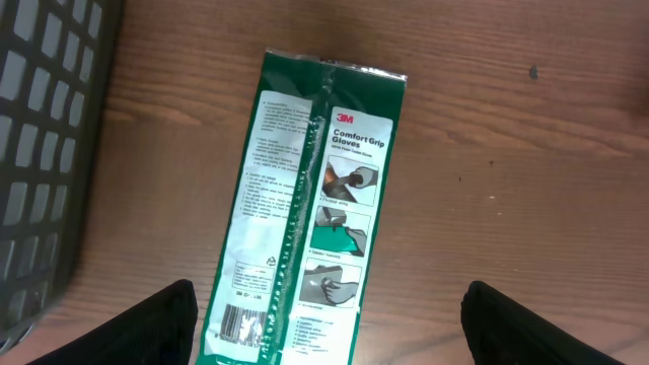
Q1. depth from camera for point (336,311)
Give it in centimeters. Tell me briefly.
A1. The camera is separated from point (336,311) by 30.7cm.

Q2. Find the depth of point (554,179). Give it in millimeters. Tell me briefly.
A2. Point (554,179) appears at a camera distance of 343mm.

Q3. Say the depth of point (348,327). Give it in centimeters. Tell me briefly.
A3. Point (348,327) appears at a camera distance of 30.8cm.

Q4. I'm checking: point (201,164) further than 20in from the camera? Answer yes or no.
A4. no

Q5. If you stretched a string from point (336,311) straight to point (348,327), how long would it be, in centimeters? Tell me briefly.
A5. Going straight from point (336,311) to point (348,327) covers 1.9cm.

